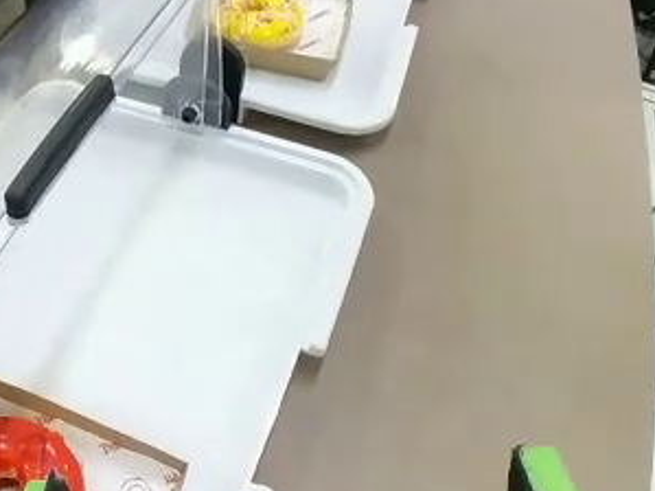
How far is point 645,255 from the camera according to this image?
2.108 ft

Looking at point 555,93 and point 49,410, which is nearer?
point 49,410

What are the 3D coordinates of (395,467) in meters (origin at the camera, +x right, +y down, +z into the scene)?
(0.044, 0.138, 0.481)

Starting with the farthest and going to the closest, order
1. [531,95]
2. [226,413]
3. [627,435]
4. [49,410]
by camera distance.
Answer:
1. [531,95]
2. [627,435]
3. [226,413]
4. [49,410]

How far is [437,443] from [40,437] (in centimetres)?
24.6

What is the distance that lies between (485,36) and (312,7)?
7.46 inches

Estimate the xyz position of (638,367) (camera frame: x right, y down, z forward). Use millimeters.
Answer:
(236, 90, 565)

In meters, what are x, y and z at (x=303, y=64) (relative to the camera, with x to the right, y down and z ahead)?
(-0.019, -0.159, 0.690)

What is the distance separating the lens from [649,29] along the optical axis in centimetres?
223.9

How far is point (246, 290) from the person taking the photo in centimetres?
54.2

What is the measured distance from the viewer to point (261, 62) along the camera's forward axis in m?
0.695

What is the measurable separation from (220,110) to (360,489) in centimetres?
29.7

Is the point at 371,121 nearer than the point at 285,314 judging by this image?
No

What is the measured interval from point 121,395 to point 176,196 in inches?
6.83

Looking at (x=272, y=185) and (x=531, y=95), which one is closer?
(x=272, y=185)

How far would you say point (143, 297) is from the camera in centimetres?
52.5

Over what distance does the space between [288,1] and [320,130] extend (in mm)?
155

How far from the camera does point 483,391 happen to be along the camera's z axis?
53.0 centimetres

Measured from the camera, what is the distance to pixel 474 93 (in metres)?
0.743

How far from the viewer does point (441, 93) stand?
2.410ft

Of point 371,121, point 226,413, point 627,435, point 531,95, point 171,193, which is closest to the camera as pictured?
point 226,413

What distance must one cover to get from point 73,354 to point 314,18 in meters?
0.426

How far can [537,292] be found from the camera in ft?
1.949
